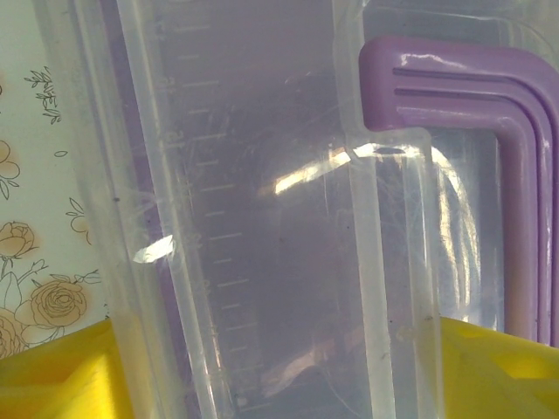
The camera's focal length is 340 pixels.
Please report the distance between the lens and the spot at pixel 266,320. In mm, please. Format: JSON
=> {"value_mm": 205}
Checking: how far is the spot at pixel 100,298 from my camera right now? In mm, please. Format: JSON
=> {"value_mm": 187}
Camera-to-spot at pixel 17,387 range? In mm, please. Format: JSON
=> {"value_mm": 61}
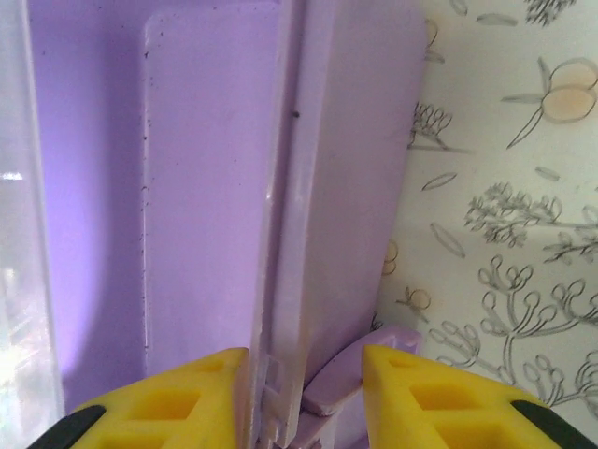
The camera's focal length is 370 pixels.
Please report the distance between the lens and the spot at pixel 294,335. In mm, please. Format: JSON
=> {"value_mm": 78}
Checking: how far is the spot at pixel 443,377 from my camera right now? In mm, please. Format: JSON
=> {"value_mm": 71}
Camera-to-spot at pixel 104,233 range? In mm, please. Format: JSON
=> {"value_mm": 170}
